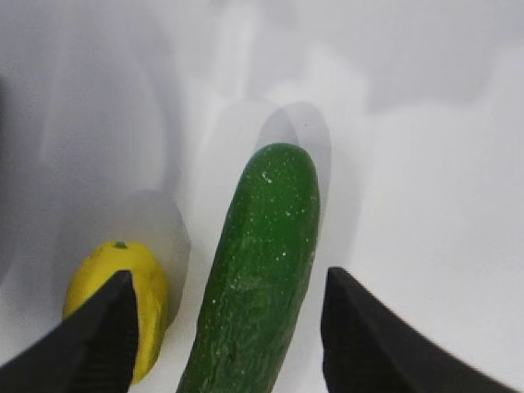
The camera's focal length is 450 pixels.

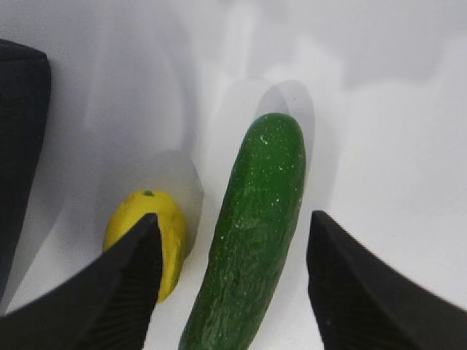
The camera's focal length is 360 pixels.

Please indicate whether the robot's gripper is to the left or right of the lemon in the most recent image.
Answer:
right
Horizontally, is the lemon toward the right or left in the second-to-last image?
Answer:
left
